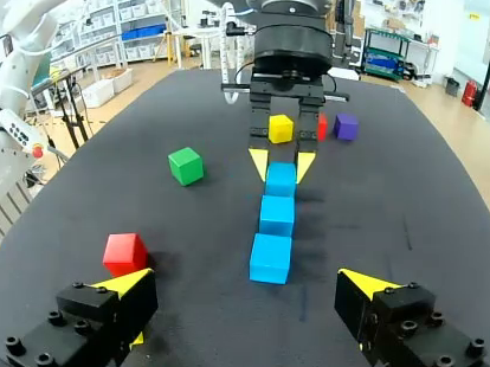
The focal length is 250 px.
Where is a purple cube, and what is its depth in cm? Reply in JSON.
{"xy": [346, 126], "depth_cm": 35.9}
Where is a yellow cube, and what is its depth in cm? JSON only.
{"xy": [279, 123], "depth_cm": 35.1}
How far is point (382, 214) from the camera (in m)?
0.254
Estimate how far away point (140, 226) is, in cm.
24.0
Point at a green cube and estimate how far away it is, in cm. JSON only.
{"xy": [185, 161], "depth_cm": 27.9}
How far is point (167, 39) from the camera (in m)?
3.592
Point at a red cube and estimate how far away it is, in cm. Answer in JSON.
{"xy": [124, 258], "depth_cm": 17.7}
